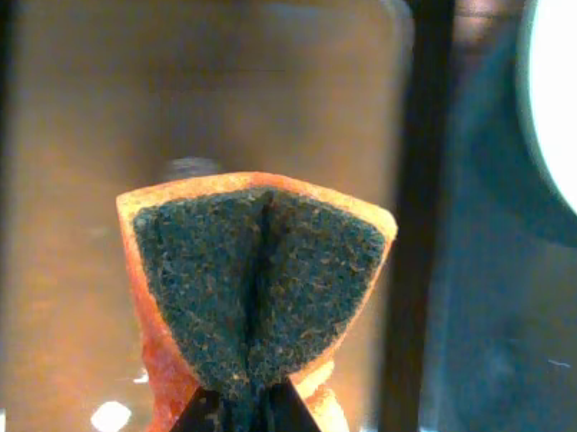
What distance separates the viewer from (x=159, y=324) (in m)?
0.082

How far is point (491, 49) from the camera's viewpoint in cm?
23.5

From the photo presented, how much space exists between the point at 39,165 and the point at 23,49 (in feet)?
0.163

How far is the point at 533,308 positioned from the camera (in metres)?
0.239

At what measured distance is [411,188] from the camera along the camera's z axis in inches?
8.87

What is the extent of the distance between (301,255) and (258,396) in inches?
1.04

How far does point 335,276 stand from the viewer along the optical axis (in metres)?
0.086

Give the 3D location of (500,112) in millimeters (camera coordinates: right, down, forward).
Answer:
(101, -50, 235)

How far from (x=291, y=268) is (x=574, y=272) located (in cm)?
21.3

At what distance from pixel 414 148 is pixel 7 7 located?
0.623 ft

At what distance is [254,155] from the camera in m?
0.211

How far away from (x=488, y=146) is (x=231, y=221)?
185 mm

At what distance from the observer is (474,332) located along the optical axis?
0.762ft

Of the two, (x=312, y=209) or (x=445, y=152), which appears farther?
(x=445, y=152)

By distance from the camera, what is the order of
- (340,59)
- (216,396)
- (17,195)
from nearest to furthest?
1. (216,396)
2. (17,195)
3. (340,59)

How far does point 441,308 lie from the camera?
228 millimetres

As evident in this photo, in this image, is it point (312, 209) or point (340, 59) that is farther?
point (340, 59)

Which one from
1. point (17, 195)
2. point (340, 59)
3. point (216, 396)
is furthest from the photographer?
point (340, 59)

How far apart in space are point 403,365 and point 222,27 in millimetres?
177

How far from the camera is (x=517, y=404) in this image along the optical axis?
0.237m

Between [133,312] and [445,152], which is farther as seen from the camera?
[445,152]

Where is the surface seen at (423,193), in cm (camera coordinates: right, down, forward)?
(6.3, -1.0, 22.6)

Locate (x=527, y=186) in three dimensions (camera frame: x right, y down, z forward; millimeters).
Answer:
(116, -14, 238)
